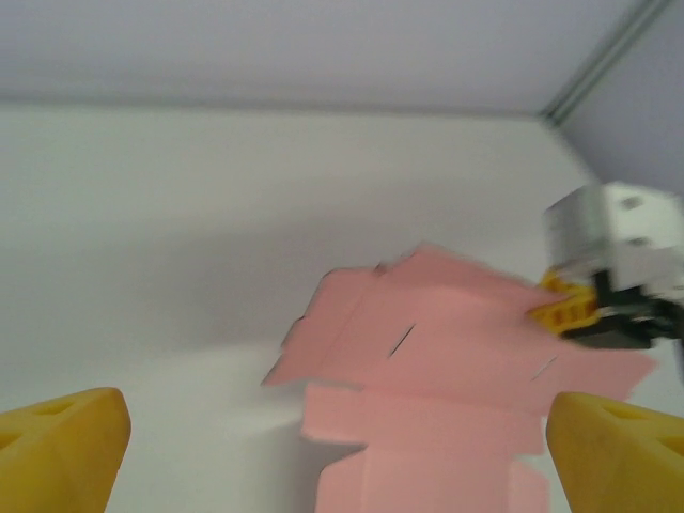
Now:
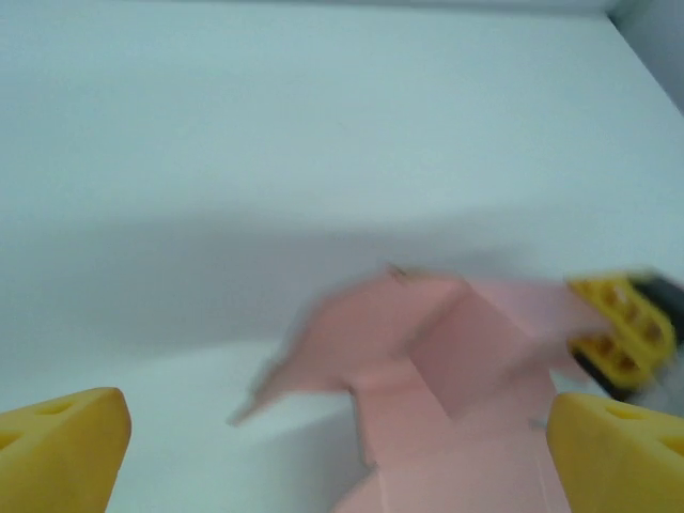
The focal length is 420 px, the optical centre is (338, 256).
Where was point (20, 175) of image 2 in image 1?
[58, 261]
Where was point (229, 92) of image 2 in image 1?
[233, 186]
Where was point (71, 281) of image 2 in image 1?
[102, 352]
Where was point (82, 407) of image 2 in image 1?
on the gripper
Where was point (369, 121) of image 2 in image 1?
[350, 208]
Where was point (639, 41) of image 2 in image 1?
[569, 136]
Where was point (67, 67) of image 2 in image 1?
[98, 168]
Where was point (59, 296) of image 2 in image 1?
[92, 366]
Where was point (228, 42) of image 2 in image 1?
[231, 143]
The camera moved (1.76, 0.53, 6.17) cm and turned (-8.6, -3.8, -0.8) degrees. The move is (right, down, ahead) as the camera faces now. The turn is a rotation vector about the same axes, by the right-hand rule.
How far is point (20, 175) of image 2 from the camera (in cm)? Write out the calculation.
In image 1: (58, 261)
Lens distortion: small
With the camera's turn undone = (58, 261) rotated by (8.6, 3.8, 0.8) degrees = (94, 195)
Shift in x = 94 − 20 = 74 px
Pixels from centre = 94 − 338 = -244 px
Depth = (focal length × move right − pixels from centre × move ahead) / shift = (420 × 1.76 − (-244) × 6.17) / 74 = (739.2 − (-1505.48)) / 74 = 2244.68 / 74 = 30.3 cm
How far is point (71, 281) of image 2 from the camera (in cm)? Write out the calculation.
In image 1: (102, 352)
Lens distortion: small
With the camera's turn undone = (102, 352) rotated by (8.6, 3.8, 0.8) degrees = (141, 282)
Shift in x = 141 − 71 = 70 px
Pixels from centre = 141 − 338 = -197 px
Depth = (focal length × move right − pixels from centre × move ahead) / shift = (420 × 1.76 − (-197) × 6.17) / 70 = (739.2 − (-1215.49)) / 70 = 1954.69 / 70 = 27.9 cm
